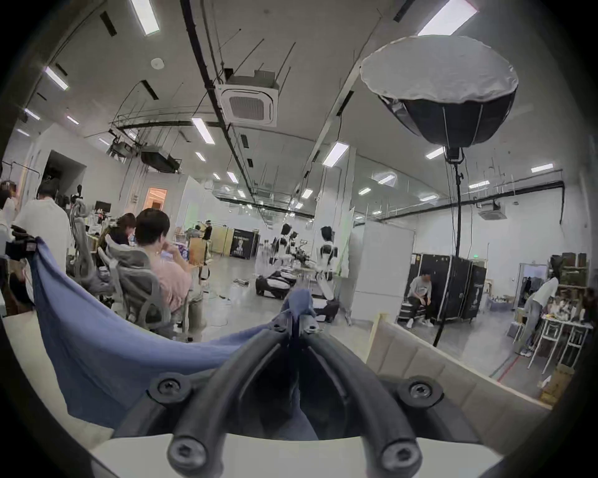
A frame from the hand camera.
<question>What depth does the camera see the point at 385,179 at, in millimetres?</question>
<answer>6615</answer>
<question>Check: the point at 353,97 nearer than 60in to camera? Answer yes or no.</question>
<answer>No.</answer>
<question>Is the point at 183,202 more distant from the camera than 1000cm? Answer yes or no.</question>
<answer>No.</answer>
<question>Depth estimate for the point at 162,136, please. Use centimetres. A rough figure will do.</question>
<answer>489</answer>
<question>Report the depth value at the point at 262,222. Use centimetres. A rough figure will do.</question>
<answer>763</answer>
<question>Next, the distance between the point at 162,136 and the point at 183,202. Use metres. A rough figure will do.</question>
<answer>3.02</answer>
